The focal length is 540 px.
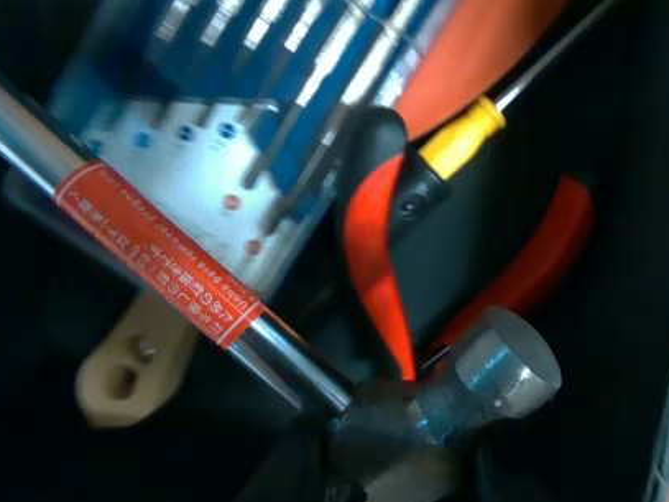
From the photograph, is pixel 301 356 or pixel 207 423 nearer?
pixel 301 356

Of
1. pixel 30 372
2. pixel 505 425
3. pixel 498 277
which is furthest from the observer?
pixel 30 372

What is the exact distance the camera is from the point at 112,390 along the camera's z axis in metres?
0.174

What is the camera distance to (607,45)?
136mm

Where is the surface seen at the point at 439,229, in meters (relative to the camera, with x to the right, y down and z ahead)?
(0.032, -0.006, 0.158)

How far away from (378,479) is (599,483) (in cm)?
5.5

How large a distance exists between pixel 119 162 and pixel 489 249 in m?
0.103

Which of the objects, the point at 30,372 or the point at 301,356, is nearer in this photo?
the point at 301,356

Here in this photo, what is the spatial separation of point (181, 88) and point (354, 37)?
0.148 ft

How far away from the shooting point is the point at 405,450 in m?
0.084

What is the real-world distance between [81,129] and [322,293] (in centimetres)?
7.8

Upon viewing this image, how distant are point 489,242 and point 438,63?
0.174ft

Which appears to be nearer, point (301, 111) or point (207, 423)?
point (301, 111)

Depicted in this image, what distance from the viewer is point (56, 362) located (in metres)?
0.202

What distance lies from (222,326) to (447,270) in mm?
83

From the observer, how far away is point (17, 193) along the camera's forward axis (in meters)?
0.148

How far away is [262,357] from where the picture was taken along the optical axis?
0.096 meters

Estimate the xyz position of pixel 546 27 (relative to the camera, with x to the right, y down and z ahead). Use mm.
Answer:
(57, -60, 137)

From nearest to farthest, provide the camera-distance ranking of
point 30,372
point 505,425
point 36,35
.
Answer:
point 505,425 < point 36,35 < point 30,372

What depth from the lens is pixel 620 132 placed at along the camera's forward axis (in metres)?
0.134

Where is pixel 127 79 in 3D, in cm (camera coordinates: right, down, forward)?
(-5.1, -4.3, 14.2)

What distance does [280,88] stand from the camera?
13.7cm

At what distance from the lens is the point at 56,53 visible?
0.586 feet
